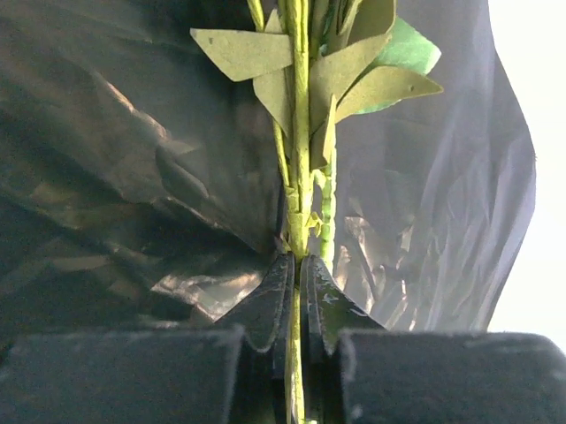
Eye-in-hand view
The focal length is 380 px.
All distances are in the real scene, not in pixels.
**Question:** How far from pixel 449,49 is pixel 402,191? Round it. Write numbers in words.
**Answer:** Ten centimetres

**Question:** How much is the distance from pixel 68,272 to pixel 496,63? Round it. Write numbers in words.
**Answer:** Thirty-one centimetres

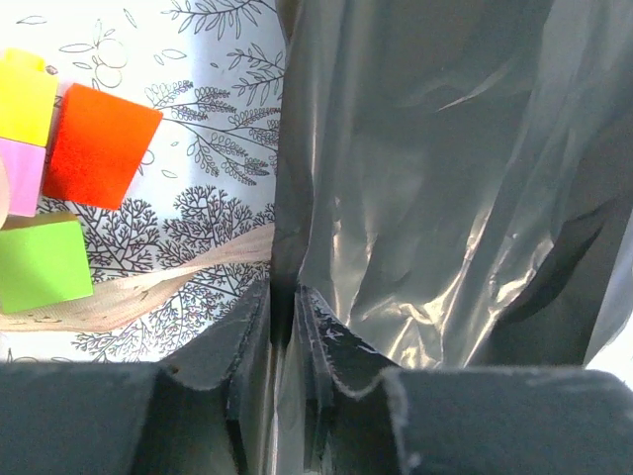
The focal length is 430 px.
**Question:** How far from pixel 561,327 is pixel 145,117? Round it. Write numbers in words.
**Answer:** Twenty-five centimetres

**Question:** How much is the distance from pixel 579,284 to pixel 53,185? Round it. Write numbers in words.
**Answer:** Twenty-seven centimetres

